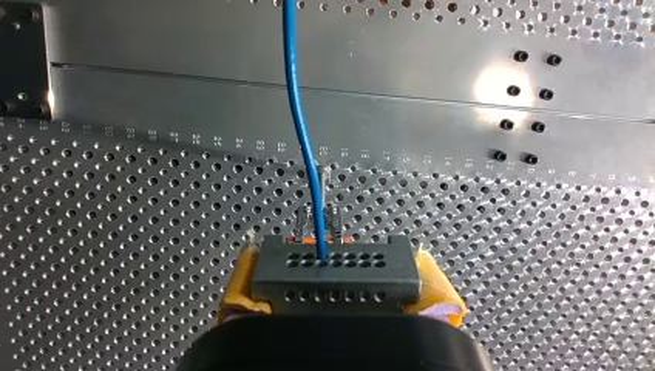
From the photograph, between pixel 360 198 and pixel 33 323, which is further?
pixel 33 323

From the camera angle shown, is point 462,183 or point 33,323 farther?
point 33,323

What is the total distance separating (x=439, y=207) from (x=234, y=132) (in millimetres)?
213

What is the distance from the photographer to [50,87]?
41.6 cm

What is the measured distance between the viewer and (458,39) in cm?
41.1

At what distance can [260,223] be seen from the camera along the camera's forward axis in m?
0.46

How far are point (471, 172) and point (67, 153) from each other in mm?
386

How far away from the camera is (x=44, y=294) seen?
1.581 feet

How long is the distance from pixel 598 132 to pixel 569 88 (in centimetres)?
5.2

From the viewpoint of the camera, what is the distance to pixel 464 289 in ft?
1.60

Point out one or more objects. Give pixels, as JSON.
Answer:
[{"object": "grey connector", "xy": [337, 271]}, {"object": "blue cable", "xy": [302, 139]}]

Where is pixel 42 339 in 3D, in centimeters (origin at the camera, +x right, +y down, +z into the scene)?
(-30.6, 15.0, 49.8)

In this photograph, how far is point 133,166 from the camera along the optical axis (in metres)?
0.44

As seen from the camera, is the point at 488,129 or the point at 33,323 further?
the point at 33,323

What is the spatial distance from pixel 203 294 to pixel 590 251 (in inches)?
15.73

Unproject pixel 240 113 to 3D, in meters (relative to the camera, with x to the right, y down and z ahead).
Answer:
(-0.082, -0.078, 0.428)

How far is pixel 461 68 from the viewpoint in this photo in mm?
419

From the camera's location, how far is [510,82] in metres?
0.42
